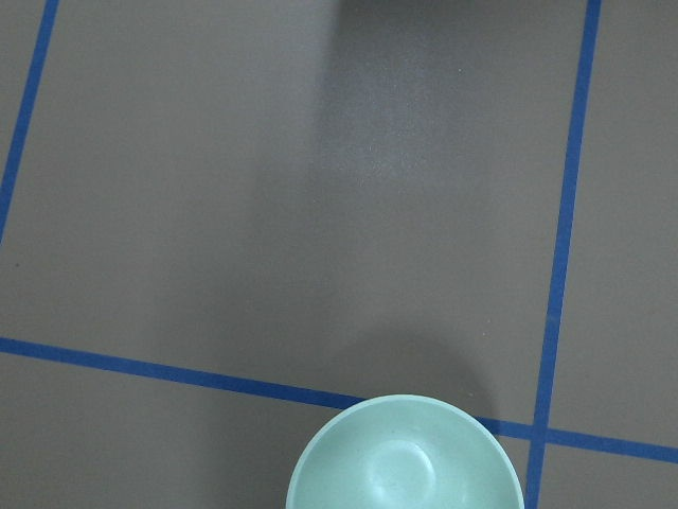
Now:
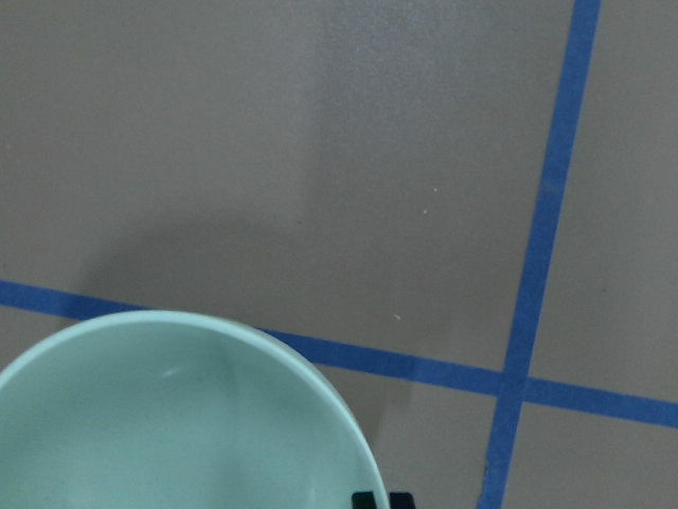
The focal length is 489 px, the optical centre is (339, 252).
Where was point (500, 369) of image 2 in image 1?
[531, 424]
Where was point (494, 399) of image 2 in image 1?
[528, 442]
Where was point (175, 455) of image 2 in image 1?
[349, 478]
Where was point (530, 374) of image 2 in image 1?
[548, 426]
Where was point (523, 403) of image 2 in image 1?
[546, 444]
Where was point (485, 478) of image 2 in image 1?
[527, 490]
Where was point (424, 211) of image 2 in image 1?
[482, 333]
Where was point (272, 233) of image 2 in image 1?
[398, 347]
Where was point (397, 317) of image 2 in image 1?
[471, 394]
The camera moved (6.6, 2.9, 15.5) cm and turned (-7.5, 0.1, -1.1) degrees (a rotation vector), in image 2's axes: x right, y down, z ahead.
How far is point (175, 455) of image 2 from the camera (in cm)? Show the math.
In image 1: (349, 478)
Lens distortion: small
With the camera's turn undone = (349, 478) rotated by (7.5, -0.1, 1.1) degrees = (344, 404)
Shift in x = 344 - 175 = 169 px
Pixels from centre = 344 - 339 = 5 px
Depth = (focal length · move right - pixels from centre · move ahead) / shift = (489 · 6.6 - 5 · 15.5) / 169 = (3227.4 - 77.5) / 169 = 3149.9 / 169 = 18.6 cm
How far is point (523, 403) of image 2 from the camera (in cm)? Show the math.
In image 1: (546, 444)
Lens distortion: small
With the camera's turn undone = (546, 444) rotated by (7.5, -0.1, 1.1) degrees = (533, 377)
Shift in y = 377 - 403 = -26 px
Pixels from centre = 377 - 252 = 125 px
Depth = (focal length · move down - pixels from centre · move ahead) / shift = (489 · 2.9 - 125 · 15.5) / (-26) = (1418.1 - 1937.5) / (-26) = -519.4 / (-26) = 20.0 cm
